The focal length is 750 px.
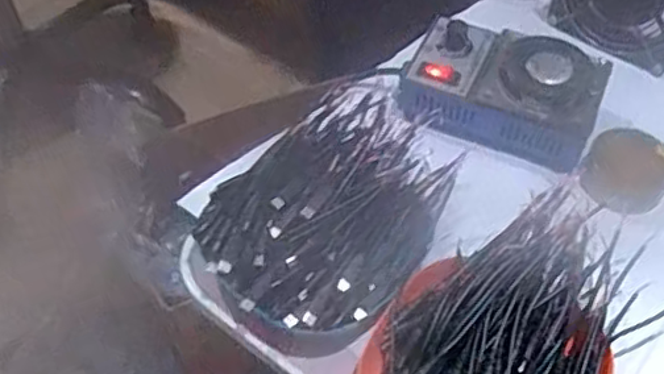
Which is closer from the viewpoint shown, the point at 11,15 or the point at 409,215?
the point at 409,215

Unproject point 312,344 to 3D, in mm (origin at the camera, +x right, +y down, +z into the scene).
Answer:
(-12, 98, 464)

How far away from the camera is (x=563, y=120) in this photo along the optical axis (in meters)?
0.559

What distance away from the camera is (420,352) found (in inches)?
16.91

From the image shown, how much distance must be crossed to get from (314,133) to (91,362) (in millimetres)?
446

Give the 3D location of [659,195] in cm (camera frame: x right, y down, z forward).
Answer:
(24.5, 0.6, 54.2)

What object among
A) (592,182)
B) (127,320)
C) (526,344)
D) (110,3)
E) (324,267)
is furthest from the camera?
(110,3)

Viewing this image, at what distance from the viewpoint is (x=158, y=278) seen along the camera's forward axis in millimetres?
816

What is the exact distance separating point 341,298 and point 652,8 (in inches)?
15.21

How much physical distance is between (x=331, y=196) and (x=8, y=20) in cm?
112.0

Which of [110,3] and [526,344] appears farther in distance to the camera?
[110,3]

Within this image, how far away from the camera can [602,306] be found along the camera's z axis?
0.447m

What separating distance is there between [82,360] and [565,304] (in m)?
0.578

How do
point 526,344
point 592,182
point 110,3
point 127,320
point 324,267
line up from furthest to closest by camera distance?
1. point 110,3
2. point 127,320
3. point 592,182
4. point 324,267
5. point 526,344

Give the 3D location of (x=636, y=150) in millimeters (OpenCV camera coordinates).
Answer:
(232, -28, 554)

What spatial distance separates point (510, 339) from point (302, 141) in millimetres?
200

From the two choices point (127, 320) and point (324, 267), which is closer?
point (324, 267)

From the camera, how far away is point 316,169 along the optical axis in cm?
51.3

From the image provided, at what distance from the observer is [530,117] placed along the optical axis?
0.562 meters

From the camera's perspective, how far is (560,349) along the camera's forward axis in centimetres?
43.0

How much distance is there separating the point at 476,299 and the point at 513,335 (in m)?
0.030

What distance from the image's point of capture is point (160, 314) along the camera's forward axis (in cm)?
81.8

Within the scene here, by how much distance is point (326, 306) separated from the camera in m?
0.467
